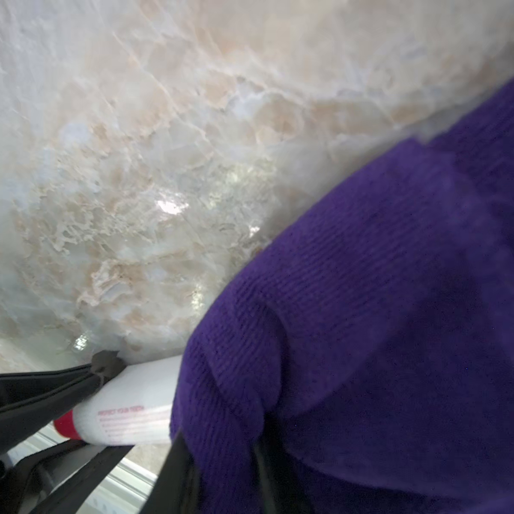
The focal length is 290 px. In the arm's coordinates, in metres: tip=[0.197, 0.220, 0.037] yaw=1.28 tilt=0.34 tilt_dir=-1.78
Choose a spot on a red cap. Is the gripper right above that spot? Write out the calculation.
Red cap: at (70, 434)
Where the gripper would land: (261, 354)
Error right in the picture ~ -0.090 m
Error up in the picture ~ -0.055 m
Picture right, in the arm's axes = (cos(yaw), sin(yaw)) = (cos(1.28), sin(1.28)) = (0.287, 0.958)
Picture up, in the arm's axes = (-sin(yaw), cos(yaw)) = (-0.958, 0.287)
Move = error right * picture right + error up * picture up = -0.090 * (0.287, 0.958) + (-0.055) * (-0.958, 0.287) = (0.027, -0.102) m
New position = tip + move = (0.197, 0.220) + (0.027, -0.102) = (0.224, 0.118) m
Length of the move = sqrt(0.027**2 + (-0.102)**2) = 0.106 m
Lined up (within 0.02 m)? 0.106 >= 0.02, so no
